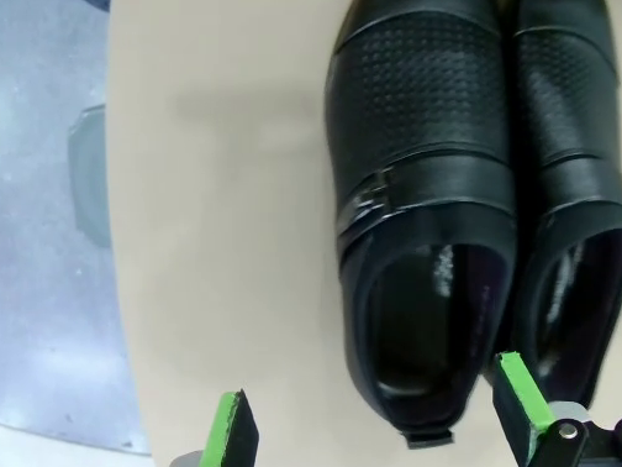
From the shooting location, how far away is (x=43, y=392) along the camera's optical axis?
1.370m

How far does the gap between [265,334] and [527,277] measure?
0.169 metres

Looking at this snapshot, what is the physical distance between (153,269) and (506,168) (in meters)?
0.215

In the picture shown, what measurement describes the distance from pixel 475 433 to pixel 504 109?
255 millimetres

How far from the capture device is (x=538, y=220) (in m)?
0.186

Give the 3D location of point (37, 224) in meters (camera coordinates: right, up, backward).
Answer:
(-0.831, 0.031, -1.188)

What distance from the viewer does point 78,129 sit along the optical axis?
2.353 ft

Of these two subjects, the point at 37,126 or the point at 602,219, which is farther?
the point at 37,126

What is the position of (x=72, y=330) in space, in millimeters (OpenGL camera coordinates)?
(-777, -308, -1290)

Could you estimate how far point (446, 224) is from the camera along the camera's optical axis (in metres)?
0.168

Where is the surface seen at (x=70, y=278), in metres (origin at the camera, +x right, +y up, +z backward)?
(-0.737, -0.134, -1.237)

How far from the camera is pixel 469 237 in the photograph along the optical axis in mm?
166

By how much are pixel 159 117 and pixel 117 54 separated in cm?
4.9

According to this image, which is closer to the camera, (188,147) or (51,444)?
(188,147)

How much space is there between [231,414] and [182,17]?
214 millimetres

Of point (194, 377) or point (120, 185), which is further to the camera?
point (194, 377)

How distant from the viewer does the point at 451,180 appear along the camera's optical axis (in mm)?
173

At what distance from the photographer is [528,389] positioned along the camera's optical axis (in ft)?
0.371

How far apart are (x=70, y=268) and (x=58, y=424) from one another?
681mm

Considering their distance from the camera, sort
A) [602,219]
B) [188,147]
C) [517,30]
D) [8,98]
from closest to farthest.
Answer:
[602,219], [517,30], [188,147], [8,98]

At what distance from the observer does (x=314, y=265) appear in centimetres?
27.5

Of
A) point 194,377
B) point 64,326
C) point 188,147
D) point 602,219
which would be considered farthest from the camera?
point 64,326

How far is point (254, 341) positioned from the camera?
0.290 meters
